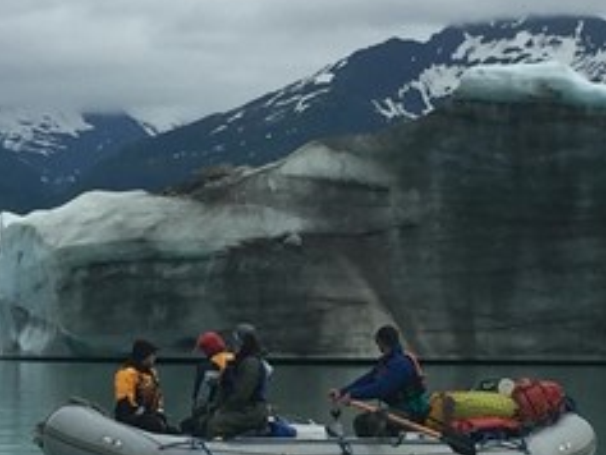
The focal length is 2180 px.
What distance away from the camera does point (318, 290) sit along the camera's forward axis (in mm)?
73115

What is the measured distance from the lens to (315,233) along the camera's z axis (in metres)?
73.7

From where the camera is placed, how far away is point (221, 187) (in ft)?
245

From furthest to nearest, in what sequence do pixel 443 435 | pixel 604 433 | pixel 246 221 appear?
pixel 246 221 → pixel 604 433 → pixel 443 435

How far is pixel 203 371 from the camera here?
891 inches

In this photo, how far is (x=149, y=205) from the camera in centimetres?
7449

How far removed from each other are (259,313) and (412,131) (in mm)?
8325

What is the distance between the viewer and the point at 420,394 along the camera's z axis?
22885 mm

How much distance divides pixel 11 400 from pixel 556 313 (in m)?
28.8

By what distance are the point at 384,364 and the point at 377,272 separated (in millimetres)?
51853

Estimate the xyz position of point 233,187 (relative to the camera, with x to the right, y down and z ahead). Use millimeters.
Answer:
(-2358, -1352, 74555)

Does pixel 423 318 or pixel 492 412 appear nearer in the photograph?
pixel 492 412

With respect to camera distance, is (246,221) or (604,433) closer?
(604,433)

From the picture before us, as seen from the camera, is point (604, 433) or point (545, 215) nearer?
point (604, 433)

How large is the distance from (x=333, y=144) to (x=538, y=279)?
27.4 ft

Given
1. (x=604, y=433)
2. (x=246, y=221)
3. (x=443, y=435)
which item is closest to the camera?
(x=443, y=435)

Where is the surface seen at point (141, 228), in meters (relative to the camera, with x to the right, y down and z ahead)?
(-5.44, 0.04, 73.58)

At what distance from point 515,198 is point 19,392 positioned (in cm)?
2583

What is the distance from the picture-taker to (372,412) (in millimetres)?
22558

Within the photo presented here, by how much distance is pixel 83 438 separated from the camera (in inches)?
893

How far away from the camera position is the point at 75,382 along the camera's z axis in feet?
194

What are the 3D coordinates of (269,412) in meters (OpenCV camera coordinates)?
(-0.35, 1.94, 22.77)

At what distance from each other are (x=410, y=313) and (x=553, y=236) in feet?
18.0
